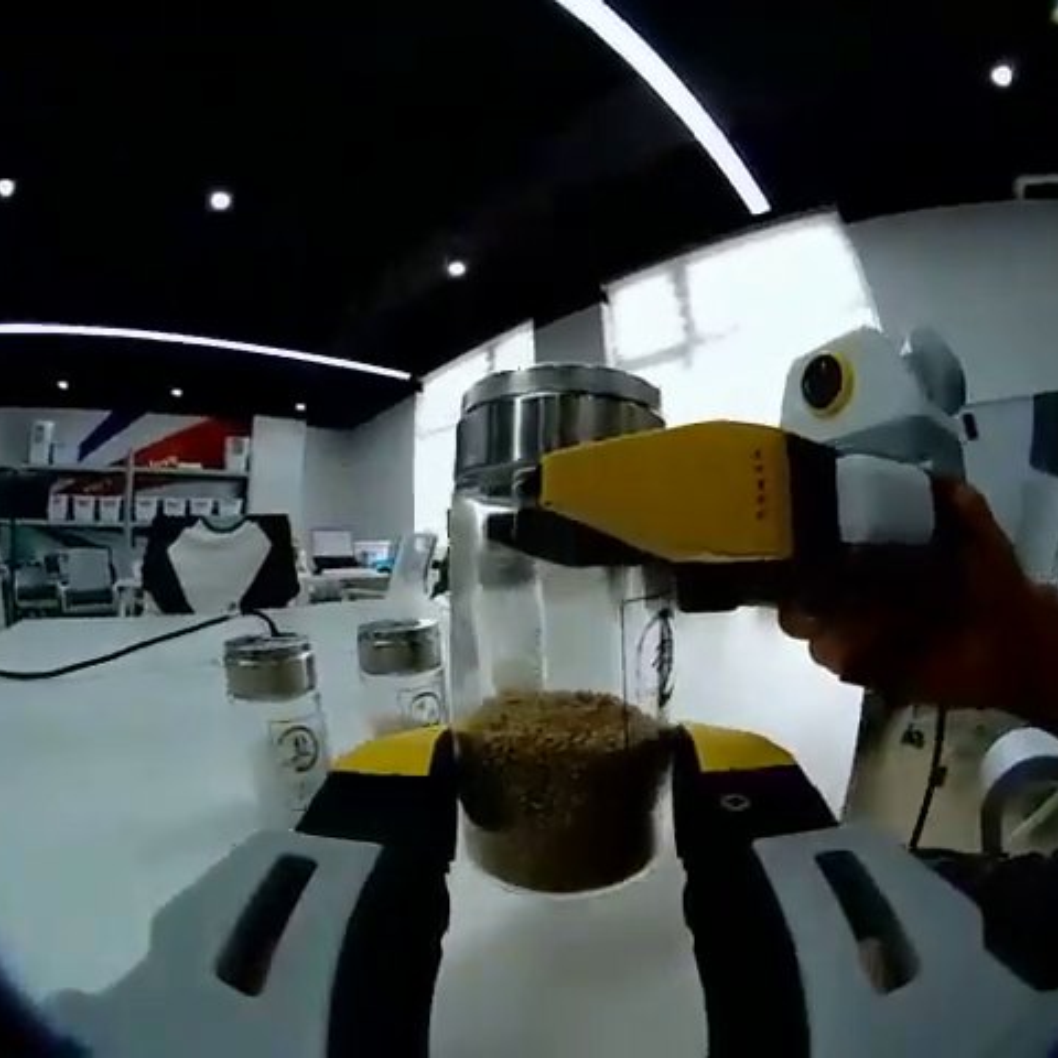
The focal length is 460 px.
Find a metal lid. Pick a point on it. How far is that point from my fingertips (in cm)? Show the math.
Where the fingertips would meet: at (558, 705), depth: about 12.4 cm
Metal lid: at (536, 380), depth: about 9.1 cm
Ahead = object depth - fingertip depth = 9.1 - 12.4 = -3.3 cm
Right of the fingertips: about -0.4 cm
Down from the fingertips: about -8.0 cm
Distance = sqrt(ahead^2 + right^2 + down^2) = sqrt((-3.3)^2 + (-0.4)^2 + (-8.0)^2) = 8.7 cm
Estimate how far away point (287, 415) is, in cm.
457.9
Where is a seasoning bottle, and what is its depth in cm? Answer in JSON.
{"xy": [272, 684], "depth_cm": 15.6}
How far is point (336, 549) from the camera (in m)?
3.060
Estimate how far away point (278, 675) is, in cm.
15.9
